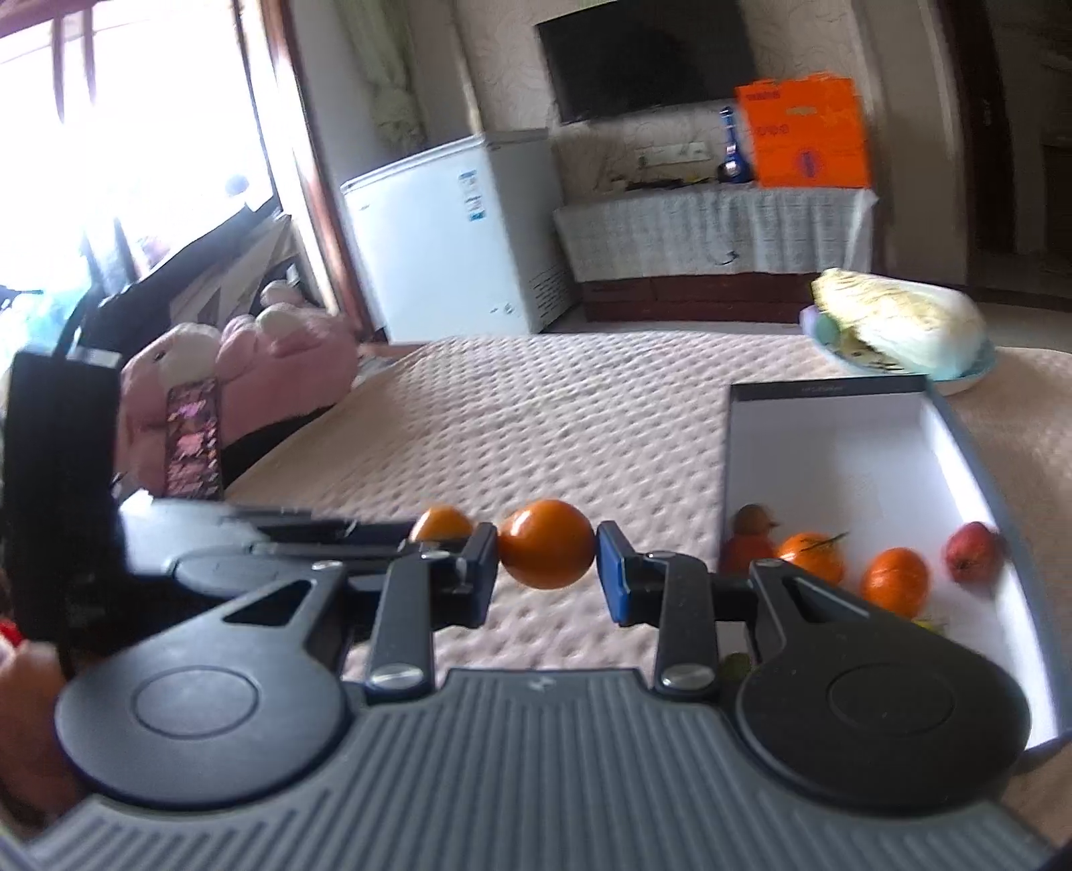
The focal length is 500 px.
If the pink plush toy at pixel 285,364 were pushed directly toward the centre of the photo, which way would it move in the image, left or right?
Right.

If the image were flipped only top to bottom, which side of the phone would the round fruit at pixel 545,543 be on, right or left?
Right.

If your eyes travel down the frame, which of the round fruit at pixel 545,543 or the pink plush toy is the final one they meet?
The round fruit.

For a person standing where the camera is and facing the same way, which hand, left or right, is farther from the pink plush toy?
Right.

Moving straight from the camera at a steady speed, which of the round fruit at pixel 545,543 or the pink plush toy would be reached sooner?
The round fruit.

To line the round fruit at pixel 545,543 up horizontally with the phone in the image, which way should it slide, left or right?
Left.

